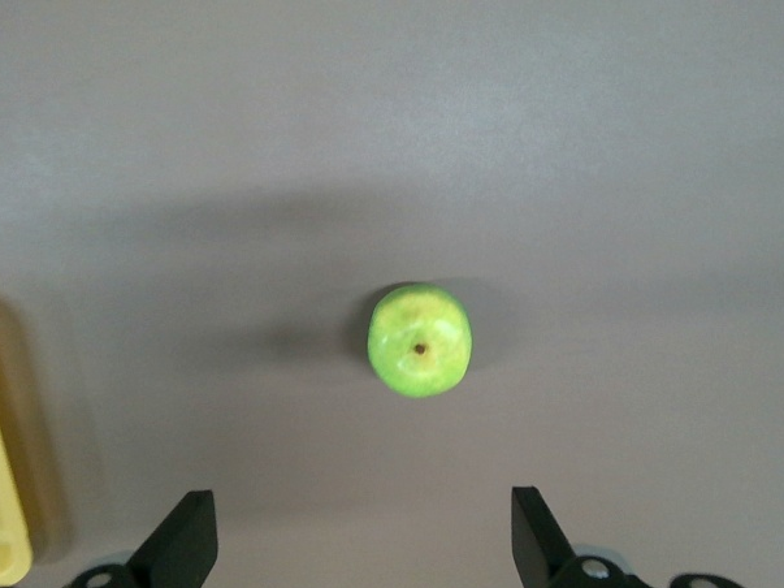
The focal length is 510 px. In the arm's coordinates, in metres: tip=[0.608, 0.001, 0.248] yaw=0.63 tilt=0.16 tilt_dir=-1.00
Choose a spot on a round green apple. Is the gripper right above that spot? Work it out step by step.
Round green apple: at (418, 332)
Spot straight below the gripper: (380, 326)
Offset right in the picture ≈ 0.025 m
Offset up in the picture ≈ -0.002 m
Picture right, in the arm's axes = (cos(yaw), sin(yaw)) = (cos(0.63), sin(0.63)) = (0.808, 0.589)
Picture up, in the arm's axes = (-sin(yaw), cos(yaw)) = (-0.589, 0.808)
Move = offset right * picture right + offset up * picture up = 0.025 * (0.808, 0.589) + (-0.002) * (-0.589, 0.808) = (0.021, 0.013) m
Goal = tip + move = (0.608, 0.001) + (0.021, 0.013) = (0.629, 0.014) m
Distance to move = sqrt(0.021^2 + 0.013^2) = 0.025 m
Lined up (within 0.02 m)? 0.025 >= 0.02, so no
